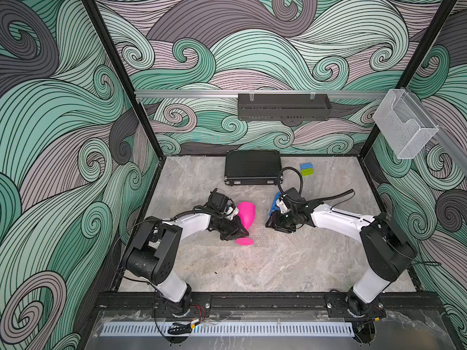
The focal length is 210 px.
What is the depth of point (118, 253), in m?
0.907
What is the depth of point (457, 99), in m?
0.703
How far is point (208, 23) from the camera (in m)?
0.786
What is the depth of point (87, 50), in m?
0.733
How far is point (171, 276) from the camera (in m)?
0.554
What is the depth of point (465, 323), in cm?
67.7
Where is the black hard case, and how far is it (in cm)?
(257, 163), 120.3 cm
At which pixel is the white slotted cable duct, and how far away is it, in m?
(198, 329), 0.711 m
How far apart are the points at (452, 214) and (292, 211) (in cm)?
53.7
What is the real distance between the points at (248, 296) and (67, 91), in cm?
90.4
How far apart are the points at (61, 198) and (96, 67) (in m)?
0.483
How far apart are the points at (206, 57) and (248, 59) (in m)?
0.171
